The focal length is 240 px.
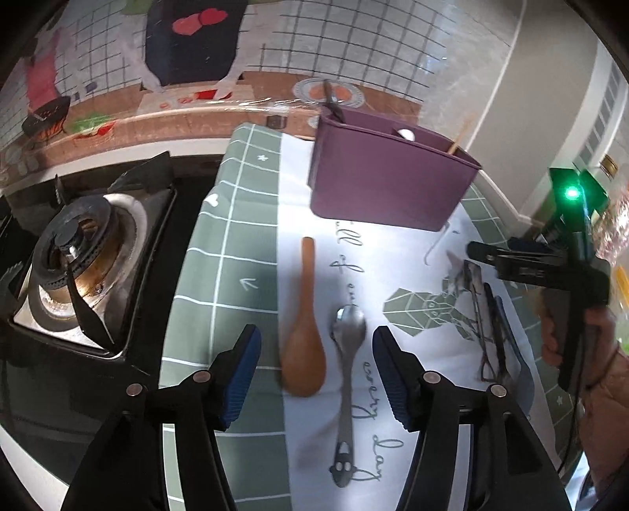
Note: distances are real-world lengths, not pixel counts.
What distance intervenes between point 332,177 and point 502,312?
259 millimetres

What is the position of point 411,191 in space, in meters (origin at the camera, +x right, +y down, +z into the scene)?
(0.103, -0.080, 0.237)

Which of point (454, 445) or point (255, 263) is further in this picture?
point (255, 263)

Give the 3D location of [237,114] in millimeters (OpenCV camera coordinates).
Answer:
(-127, -244, 320)

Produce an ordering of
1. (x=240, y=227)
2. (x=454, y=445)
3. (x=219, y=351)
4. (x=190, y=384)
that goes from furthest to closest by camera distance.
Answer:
(x=240, y=227), (x=219, y=351), (x=190, y=384), (x=454, y=445)

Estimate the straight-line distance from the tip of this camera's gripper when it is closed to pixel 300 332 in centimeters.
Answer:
4.8

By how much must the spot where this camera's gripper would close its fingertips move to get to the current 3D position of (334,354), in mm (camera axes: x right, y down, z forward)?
(14, 32, 42)

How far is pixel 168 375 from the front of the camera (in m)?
0.12

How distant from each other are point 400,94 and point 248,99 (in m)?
0.26

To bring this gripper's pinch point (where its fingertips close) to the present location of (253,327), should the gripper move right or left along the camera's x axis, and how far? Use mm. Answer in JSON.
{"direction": "left", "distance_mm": 30}

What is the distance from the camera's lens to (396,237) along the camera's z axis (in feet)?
0.88

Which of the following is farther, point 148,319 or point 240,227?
point 240,227

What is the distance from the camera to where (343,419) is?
14.0 centimetres

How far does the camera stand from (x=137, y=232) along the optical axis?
191 mm

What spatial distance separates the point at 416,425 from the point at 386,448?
0.353ft

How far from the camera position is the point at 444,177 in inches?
8.75

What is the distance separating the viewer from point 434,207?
0.26 meters

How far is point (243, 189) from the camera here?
0.830ft

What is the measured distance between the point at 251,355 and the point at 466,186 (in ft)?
0.91

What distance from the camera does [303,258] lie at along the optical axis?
0.736ft

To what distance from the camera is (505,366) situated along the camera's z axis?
18.6 cm

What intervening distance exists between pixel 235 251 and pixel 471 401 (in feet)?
0.66

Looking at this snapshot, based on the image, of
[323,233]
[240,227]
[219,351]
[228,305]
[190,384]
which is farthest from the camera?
[323,233]

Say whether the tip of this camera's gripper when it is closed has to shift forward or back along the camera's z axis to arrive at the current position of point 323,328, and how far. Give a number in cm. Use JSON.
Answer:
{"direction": "forward", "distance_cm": 5.5}

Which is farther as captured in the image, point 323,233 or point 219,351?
point 323,233

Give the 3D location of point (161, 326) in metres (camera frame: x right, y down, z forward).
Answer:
(-0.117, 0.046, 0.152)

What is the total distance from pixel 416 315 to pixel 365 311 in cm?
5.3
